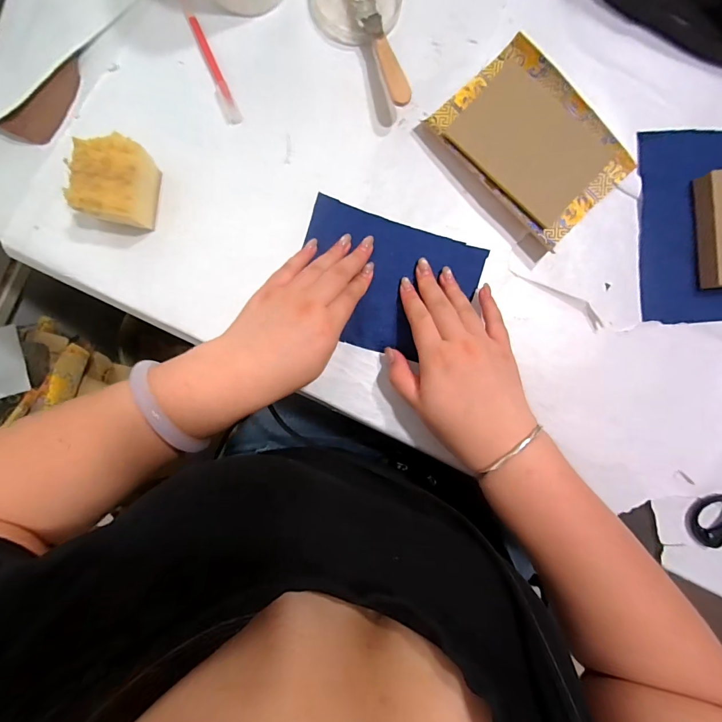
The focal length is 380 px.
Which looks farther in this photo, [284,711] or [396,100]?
[396,100]

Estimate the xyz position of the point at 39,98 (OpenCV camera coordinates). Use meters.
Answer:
(-0.304, -0.248, 0.358)

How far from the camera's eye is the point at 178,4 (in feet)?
1.198

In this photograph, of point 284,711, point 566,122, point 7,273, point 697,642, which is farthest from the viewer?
point 7,273

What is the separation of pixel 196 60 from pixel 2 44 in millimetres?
186

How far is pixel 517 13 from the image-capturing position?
1.187 feet

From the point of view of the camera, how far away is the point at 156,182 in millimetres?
359

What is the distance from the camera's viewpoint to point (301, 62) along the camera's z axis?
1.208 ft

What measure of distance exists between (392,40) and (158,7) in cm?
22.7

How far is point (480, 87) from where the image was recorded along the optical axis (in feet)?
1.204

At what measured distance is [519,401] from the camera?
1.008 ft

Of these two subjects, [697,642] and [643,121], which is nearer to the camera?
[697,642]

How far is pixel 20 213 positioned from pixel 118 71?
0.543ft

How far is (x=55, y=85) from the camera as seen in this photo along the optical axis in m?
0.359

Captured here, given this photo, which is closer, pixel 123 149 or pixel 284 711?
pixel 284 711

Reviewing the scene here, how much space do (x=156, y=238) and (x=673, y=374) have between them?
1.704 ft

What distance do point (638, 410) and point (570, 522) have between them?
0.173 meters

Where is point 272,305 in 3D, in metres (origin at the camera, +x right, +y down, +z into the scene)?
(-0.073, -0.046, 0.312)

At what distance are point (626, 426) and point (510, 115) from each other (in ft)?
1.061

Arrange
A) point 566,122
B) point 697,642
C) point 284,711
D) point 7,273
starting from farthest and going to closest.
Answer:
point 7,273 → point 566,122 → point 697,642 → point 284,711

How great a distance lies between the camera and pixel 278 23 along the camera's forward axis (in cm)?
36.6

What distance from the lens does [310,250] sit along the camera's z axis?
1.172 feet

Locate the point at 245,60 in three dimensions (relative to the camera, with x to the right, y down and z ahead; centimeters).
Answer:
(-11.1, -28.9, 36.4)
